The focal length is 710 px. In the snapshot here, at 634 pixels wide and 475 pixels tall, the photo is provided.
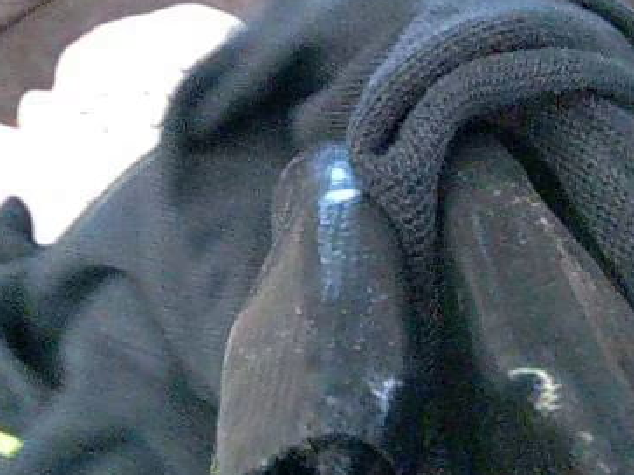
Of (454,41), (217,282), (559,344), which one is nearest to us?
(559,344)

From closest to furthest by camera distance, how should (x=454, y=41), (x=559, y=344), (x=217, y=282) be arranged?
(x=559, y=344)
(x=454, y=41)
(x=217, y=282)

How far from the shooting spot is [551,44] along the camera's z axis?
8.5cm

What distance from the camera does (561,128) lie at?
0.276 feet

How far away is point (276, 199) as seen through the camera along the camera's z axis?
7.8 cm

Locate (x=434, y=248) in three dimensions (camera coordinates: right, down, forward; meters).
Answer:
(0.012, 0.001, 0.073)

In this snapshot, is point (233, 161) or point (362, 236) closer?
point (362, 236)

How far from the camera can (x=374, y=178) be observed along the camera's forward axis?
0.242 feet

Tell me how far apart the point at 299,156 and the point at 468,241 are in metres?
0.024

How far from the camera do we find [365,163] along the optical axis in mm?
72

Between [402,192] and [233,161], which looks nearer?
[402,192]

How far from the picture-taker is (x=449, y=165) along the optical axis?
7.8cm

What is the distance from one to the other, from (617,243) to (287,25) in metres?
0.052

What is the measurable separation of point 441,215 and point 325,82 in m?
0.045

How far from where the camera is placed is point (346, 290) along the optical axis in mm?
62

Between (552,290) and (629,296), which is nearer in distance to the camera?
(552,290)

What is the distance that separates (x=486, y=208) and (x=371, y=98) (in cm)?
1.7

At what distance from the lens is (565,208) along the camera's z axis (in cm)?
8.7

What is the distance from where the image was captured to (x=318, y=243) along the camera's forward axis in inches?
2.63

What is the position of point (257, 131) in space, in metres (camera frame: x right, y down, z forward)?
(-0.010, -0.018, 0.120)

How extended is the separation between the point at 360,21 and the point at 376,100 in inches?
1.55

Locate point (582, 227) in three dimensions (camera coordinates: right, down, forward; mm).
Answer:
(32, -1, 85)
